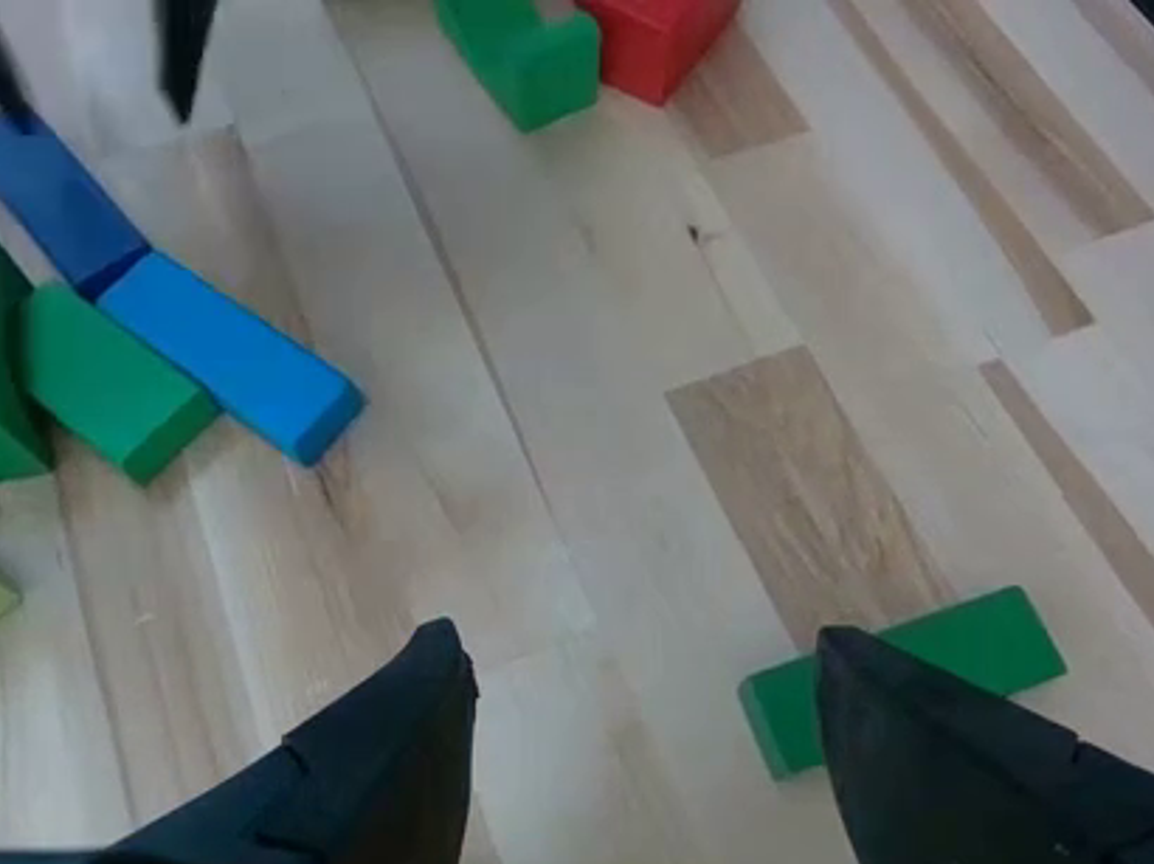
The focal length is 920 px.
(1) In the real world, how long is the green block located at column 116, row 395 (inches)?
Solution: 2.3 in
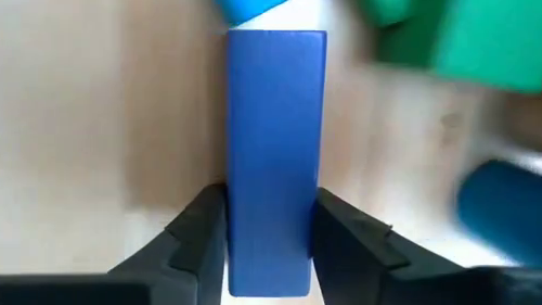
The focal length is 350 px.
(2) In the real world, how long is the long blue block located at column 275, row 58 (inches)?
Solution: 2.9 in
